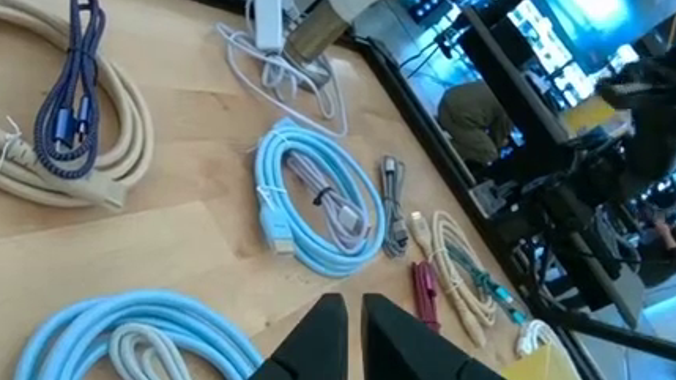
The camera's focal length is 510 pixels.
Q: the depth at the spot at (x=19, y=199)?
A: ~9.4 in.
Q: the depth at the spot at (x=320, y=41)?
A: ~22.8 in.
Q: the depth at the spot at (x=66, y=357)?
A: ~7.7 in.
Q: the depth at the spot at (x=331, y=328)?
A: ~3.3 in.
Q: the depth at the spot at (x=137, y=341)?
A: ~9.0 in.
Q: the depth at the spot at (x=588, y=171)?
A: ~29.2 in.
